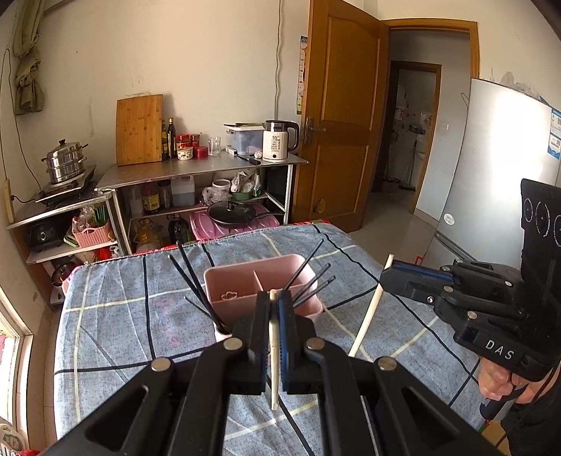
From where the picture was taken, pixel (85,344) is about 10.6 in away.
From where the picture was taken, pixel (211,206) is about 56.4 in away.
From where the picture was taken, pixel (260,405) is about 10.2 in away.
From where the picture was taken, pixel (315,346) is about 3.0 in away.
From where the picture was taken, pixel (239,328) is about 3.5 in away.
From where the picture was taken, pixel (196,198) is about 59.5 in away.
